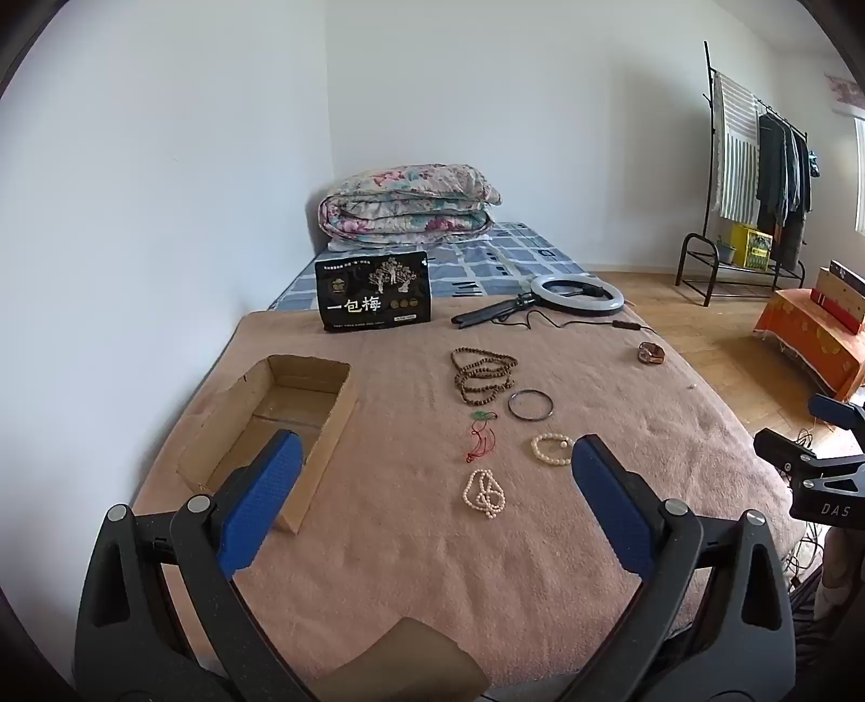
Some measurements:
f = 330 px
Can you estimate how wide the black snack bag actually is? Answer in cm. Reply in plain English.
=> The span of the black snack bag from edge to edge is 15.2 cm.
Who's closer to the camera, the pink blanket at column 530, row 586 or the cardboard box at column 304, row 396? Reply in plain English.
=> Depth-wise, of the pink blanket at column 530, row 586 and the cardboard box at column 304, row 396, the nearer is the pink blanket.
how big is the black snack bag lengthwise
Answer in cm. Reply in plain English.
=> From one end to the other, the black snack bag is roughly 23.4 cm.
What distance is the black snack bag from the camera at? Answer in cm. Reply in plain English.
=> Looking through the camera, the black snack bag is about 67.6 cm away.
